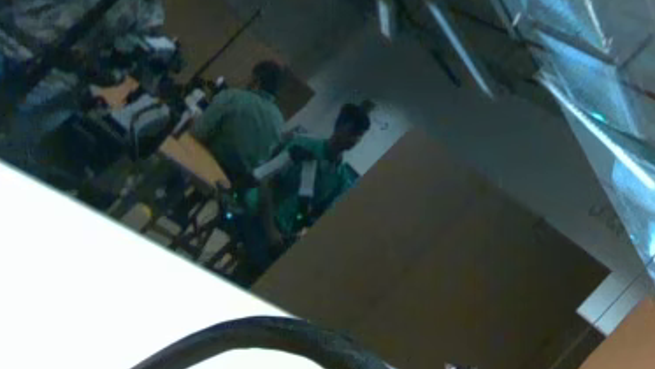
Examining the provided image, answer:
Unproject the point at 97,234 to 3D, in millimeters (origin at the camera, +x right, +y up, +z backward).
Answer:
(-197, -44, -536)

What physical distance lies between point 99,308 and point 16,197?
116mm

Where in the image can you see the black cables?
[211, 343]

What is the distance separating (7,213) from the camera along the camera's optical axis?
0.494 metres

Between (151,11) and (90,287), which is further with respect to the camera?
(151,11)

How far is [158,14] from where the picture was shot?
59.57 inches

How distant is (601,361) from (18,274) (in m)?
0.968

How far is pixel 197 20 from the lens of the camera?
61.12 inches

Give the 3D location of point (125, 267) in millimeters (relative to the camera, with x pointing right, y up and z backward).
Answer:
(-177, -76, -547)

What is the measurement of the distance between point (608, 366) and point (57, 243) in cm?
95.2

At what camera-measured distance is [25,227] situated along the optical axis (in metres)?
0.502

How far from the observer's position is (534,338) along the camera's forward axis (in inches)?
45.46

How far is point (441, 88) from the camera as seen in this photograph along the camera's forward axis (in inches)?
73.11

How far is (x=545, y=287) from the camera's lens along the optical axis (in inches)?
47.37

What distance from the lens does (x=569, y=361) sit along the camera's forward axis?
3.582ft

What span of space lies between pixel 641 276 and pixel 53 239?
3.498 feet
